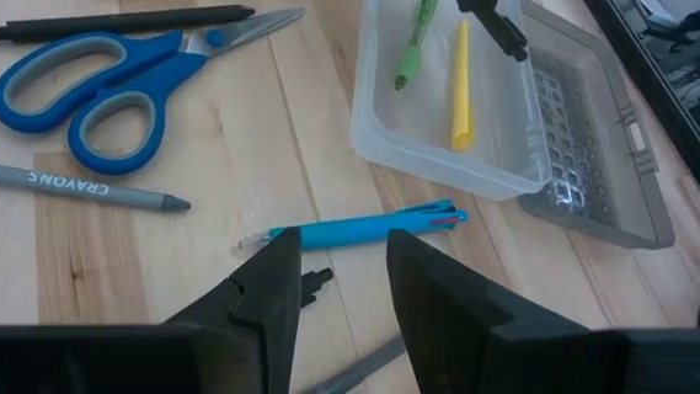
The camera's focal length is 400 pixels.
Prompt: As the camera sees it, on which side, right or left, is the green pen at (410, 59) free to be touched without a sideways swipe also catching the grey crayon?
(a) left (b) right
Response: b

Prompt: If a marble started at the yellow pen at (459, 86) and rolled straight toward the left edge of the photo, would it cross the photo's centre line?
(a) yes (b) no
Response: a

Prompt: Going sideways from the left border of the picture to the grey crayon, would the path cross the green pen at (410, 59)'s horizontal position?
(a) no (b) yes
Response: a

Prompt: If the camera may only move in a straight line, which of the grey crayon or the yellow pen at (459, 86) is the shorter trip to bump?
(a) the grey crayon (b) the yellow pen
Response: a

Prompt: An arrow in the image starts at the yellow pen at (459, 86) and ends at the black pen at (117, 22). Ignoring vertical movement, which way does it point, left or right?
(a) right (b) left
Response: b

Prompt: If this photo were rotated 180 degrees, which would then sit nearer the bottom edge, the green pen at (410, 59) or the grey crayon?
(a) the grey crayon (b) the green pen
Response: b

